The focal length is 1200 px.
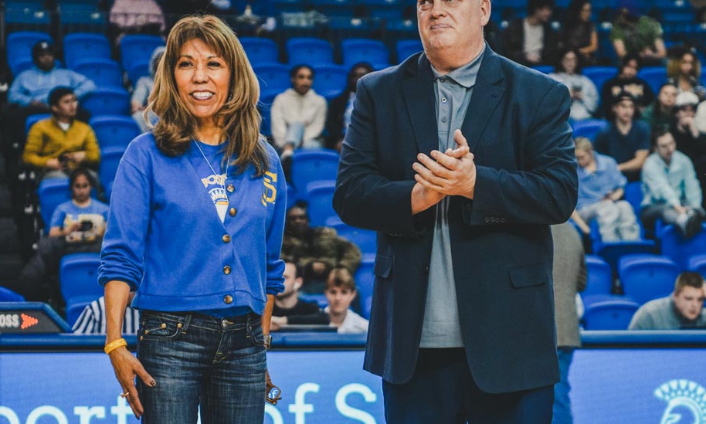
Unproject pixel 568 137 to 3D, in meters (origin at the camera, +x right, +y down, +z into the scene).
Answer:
(0.57, -0.20, 3.20)

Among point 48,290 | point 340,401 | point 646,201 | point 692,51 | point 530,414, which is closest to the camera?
point 530,414

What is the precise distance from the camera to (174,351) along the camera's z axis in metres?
3.07

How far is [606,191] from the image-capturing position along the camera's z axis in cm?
960

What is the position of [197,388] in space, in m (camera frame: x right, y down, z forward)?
(-0.41, 0.46, 3.12)

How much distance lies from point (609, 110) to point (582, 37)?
158 centimetres

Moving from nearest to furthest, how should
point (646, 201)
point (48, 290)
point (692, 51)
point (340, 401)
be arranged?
point (340, 401)
point (48, 290)
point (646, 201)
point (692, 51)

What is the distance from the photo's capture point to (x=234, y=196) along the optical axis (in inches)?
127

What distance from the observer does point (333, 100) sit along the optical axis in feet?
34.0

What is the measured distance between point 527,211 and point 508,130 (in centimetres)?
24

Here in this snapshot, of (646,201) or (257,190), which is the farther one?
(646,201)

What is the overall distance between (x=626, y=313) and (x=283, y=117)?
12.3 feet

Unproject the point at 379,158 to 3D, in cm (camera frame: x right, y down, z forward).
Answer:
(7, -15, 327)

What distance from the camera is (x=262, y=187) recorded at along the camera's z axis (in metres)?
3.29

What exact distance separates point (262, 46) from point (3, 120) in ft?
8.86

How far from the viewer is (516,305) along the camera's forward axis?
312 cm

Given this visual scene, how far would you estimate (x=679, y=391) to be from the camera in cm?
508

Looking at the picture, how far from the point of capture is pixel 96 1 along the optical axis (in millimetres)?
12281

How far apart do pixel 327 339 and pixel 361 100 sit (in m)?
1.84

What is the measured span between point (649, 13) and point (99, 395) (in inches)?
385

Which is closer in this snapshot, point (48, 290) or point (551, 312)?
point (551, 312)

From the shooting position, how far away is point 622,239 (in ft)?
30.8

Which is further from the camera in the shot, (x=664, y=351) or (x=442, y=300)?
(x=664, y=351)
